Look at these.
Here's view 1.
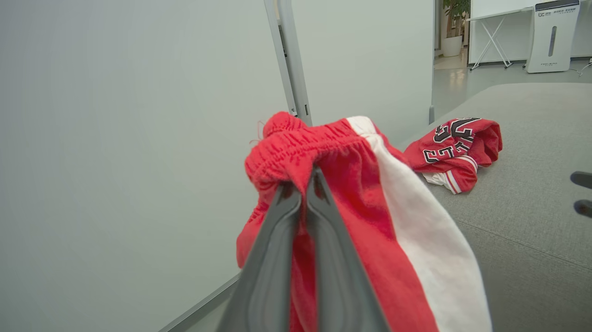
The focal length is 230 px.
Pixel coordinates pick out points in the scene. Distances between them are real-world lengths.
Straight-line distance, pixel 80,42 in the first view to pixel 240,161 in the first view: 38.7cm.
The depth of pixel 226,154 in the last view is 58.5cm.
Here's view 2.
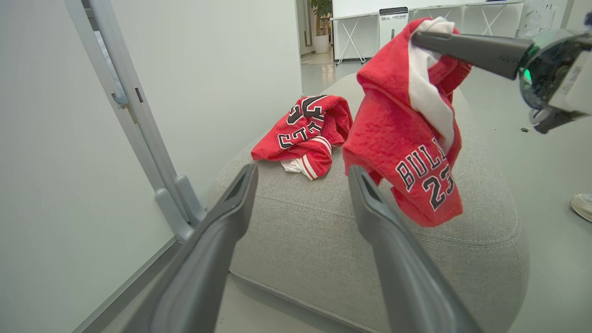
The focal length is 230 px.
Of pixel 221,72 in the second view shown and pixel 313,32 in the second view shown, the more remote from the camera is pixel 313,32 in the second view shown.
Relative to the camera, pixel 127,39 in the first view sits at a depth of 41.1cm.
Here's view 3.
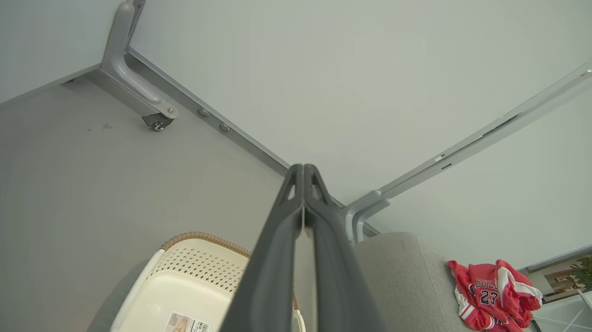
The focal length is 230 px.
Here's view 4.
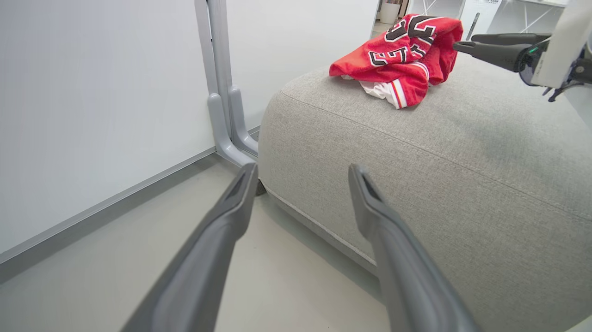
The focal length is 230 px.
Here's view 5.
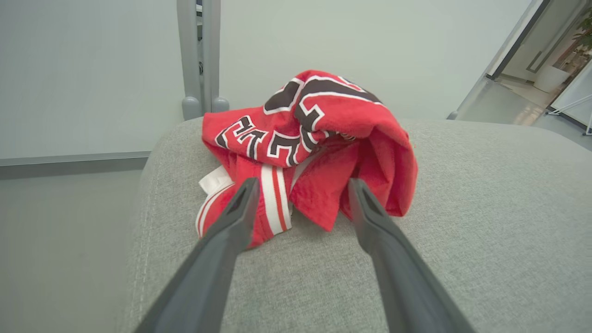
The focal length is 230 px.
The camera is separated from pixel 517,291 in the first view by 31.5cm.
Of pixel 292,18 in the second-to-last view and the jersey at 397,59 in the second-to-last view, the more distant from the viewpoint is pixel 292,18 in the second-to-last view.
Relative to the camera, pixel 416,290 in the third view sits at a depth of 51.1cm.
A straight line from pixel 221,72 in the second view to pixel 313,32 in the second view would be 411.8cm long.
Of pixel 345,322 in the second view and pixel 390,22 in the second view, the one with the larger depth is pixel 390,22 in the second view.
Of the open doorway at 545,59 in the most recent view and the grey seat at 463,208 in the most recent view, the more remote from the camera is the open doorway.
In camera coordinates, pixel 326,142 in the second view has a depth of 38.7cm.
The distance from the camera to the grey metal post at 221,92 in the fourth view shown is 60.2cm.
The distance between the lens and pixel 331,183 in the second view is 36.5cm.
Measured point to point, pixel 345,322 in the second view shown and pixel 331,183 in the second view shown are 26.1cm apart.
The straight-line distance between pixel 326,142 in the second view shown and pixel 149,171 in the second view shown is 46.8cm.
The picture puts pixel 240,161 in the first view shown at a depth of 61.1cm.
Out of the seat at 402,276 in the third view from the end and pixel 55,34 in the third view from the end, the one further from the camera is the seat at 402,276 in the third view from the end.
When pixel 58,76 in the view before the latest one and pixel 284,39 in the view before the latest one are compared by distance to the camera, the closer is pixel 58,76 in the view before the latest one.
